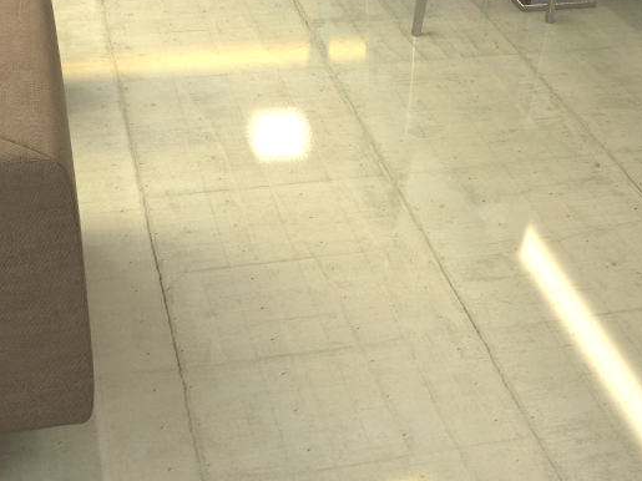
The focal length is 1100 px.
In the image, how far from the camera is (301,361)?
6.82 feet

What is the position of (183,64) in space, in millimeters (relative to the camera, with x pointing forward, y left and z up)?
(3064, 382, 492)

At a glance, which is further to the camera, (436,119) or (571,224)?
(436,119)

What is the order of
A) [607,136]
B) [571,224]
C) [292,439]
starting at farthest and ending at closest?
1. [607,136]
2. [571,224]
3. [292,439]

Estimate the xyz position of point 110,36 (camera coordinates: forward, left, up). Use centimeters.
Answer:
(319, 61, 59)

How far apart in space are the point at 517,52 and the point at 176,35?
1003 mm

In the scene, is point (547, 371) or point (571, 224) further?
point (571, 224)

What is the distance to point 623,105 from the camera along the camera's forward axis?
299 cm

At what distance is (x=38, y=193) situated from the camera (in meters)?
1.48

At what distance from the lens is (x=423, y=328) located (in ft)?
7.14

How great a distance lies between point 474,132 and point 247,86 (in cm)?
63

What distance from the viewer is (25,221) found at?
1.50 m

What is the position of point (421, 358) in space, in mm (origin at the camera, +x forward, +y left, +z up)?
(2104, -192, -224)

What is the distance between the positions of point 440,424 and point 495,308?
363 mm

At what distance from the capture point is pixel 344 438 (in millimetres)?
1924

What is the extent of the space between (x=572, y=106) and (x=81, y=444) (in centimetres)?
169

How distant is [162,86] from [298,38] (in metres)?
0.49

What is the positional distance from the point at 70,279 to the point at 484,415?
81 cm

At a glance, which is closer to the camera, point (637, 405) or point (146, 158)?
point (637, 405)

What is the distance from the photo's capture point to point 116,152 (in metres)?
2.66

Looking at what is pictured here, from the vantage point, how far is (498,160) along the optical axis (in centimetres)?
272

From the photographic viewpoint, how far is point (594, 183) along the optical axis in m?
2.65

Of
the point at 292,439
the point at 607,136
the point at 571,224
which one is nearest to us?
the point at 292,439
